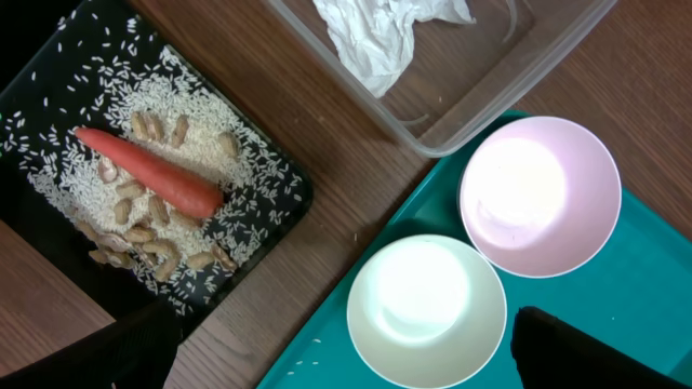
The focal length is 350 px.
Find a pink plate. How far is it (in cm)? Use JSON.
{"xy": [542, 190], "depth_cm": 29.3}
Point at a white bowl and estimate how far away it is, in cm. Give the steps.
Pixel: (426, 312)
Opposite edges: (347, 311), (506, 311)
Span in the image = 506 - 347 = 159 px
Physical span ≈ 12.4 cm
Distance = focal length × physical span / span in the image = 350 × 12.4 / 159 = 27.3 cm
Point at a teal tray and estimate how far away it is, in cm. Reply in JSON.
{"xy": [623, 297], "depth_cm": 30.7}
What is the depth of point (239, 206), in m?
0.300
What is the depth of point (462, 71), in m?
0.296
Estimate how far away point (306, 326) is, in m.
0.303
